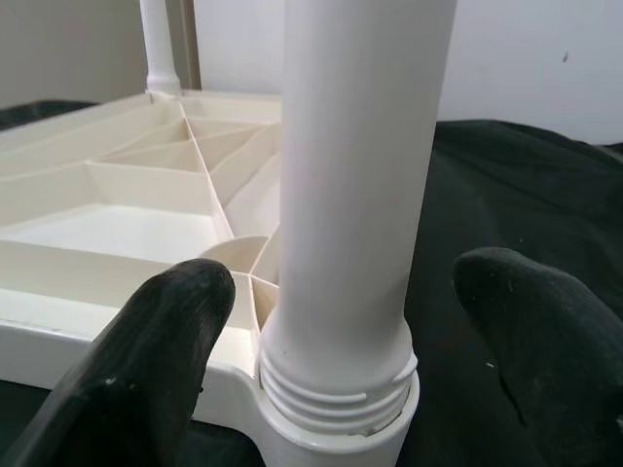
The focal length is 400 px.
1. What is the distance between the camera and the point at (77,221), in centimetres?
26.6 cm
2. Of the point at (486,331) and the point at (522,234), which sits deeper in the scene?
the point at (522,234)
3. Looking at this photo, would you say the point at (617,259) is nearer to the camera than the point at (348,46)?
no
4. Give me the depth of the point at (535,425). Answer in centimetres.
7.0 cm
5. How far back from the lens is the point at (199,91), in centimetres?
64.3 cm
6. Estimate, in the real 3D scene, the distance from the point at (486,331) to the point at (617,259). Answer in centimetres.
22.2 cm
